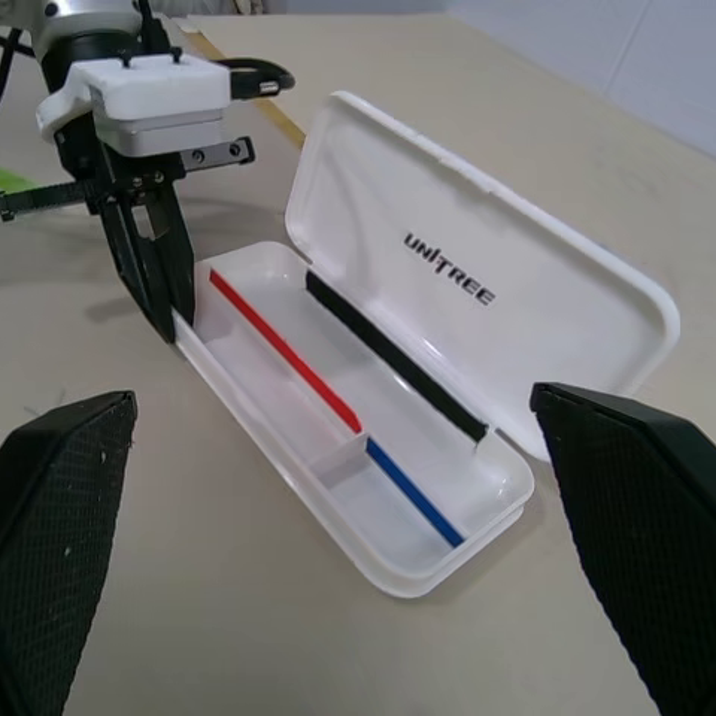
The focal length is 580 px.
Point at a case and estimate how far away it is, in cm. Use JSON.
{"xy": [379, 361], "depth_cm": 32.0}
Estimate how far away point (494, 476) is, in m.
0.271
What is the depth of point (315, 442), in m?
0.274
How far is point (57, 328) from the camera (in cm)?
29.7
